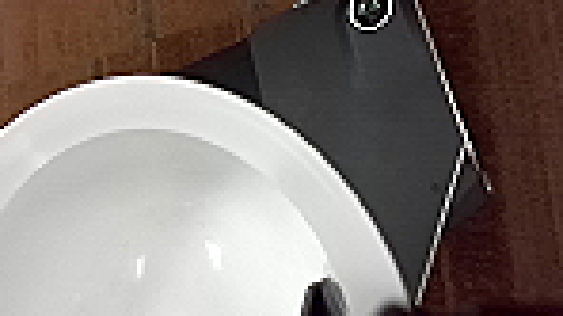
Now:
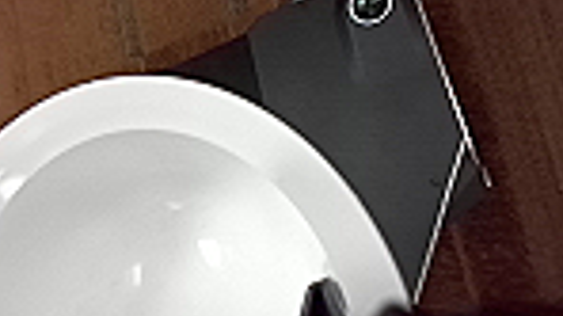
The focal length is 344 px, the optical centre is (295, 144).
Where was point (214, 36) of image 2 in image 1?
[229, 29]
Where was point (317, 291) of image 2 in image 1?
on the gripper
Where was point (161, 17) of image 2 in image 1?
[179, 2]
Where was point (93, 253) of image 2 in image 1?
[91, 298]
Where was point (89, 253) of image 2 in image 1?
[87, 298]
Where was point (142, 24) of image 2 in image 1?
[159, 7]
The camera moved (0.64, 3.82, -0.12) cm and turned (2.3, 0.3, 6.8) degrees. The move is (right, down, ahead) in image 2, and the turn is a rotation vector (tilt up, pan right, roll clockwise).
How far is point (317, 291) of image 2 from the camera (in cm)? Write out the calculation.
Match in image 1: it moves with the camera, so can't triangulate
Estimated depth ≈ 10.7 cm
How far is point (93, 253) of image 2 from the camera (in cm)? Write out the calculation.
Match in image 1: (91, 298)
Lens distortion: small
With the camera's turn undone = (91, 298) rotated by (-2.3, -0.3, -6.8) degrees = (105, 339)
Shift in y = 339 - 253 = 86 px
Pixels from centre = 339 - 144 = 195 px
Depth = (focal length × move down - pixels from centre × move ahead) / shift = (344 × 3.82 - 195 × (-0.12)) / 86 = (1314.08 - (-23.4)) / 86 = 1337.48 / 86 = 15.6 cm
